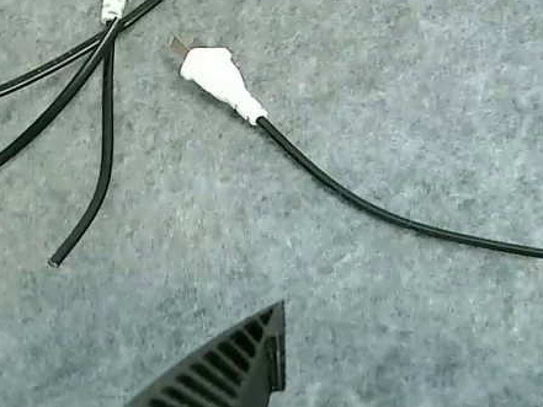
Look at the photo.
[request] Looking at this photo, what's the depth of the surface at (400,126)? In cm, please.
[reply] I'd estimate 21.9 cm.
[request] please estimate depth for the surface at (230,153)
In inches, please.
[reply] That's 9.5 in.
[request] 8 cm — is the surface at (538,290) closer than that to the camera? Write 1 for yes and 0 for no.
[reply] 0
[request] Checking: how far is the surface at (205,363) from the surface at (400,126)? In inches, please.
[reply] Approximately 5.7 in.
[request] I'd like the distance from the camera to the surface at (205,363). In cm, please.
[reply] 10.5 cm from the camera.
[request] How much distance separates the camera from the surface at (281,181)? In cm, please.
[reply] I'd say 23.1 cm.
